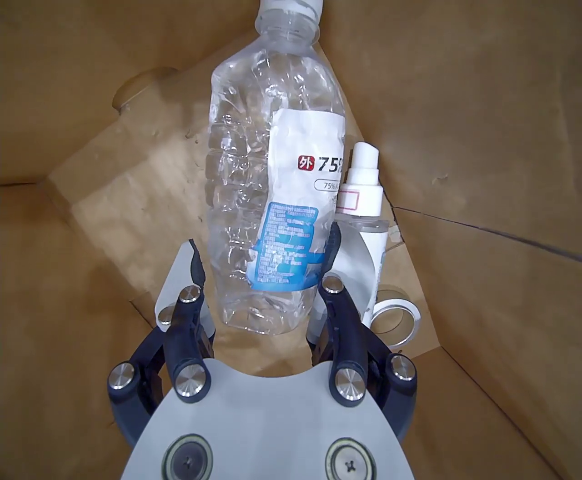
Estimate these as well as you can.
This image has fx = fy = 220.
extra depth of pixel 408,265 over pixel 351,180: 4.0 centimetres
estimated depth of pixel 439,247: 12.3 centimetres
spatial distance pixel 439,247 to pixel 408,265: 5.4 centimetres
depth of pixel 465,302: 12.2 centimetres
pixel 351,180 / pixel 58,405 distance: 20.2 centimetres
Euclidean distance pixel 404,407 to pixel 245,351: 16.0 centimetres
